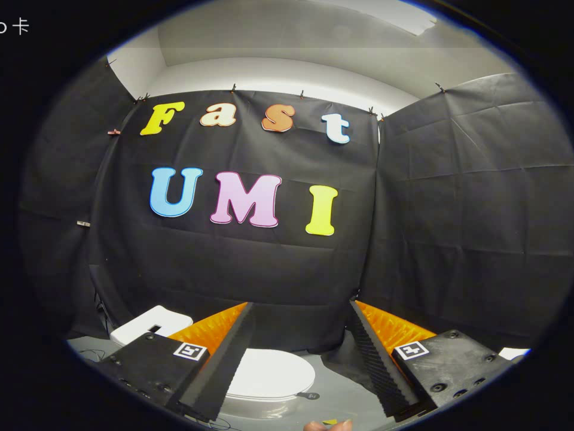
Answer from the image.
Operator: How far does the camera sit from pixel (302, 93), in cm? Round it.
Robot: 126 centimetres
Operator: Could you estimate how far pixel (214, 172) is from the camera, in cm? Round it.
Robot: 103 centimetres
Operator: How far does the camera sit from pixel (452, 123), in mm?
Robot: 683 millimetres
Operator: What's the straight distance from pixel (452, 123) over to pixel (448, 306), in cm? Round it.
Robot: 112 centimetres
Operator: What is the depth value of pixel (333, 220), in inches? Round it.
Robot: 43 inches
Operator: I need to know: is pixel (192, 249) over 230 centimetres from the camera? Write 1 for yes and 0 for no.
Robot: 0
